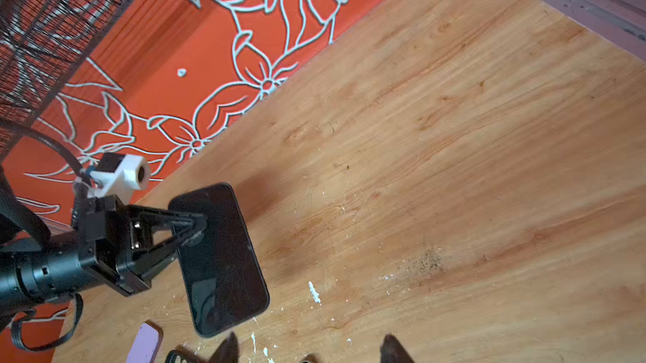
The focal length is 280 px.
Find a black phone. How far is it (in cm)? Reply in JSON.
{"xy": [223, 264], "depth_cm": 29.3}
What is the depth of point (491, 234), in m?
0.260
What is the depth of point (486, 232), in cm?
26.3
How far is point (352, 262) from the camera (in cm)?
32.7
